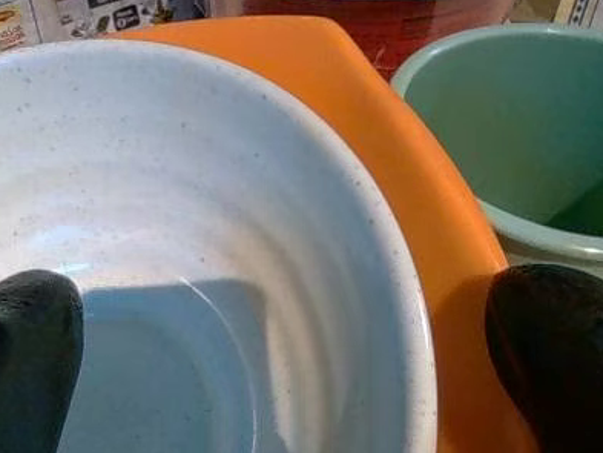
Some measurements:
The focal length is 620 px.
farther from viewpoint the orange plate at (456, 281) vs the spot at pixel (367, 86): spot at pixel (367, 86)
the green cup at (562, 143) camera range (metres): 0.195
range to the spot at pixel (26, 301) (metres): 0.083
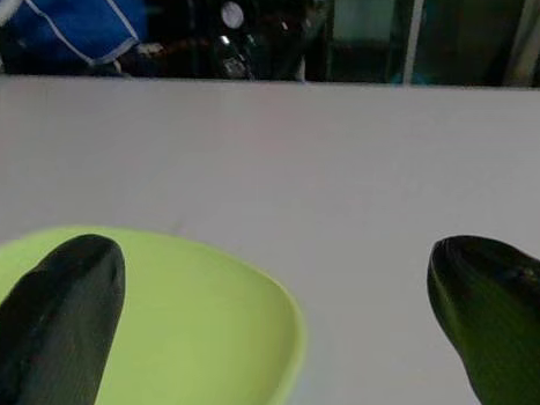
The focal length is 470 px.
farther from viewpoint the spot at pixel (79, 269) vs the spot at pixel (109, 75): spot at pixel (109, 75)
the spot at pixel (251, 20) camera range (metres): 0.964
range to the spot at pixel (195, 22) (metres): 1.036
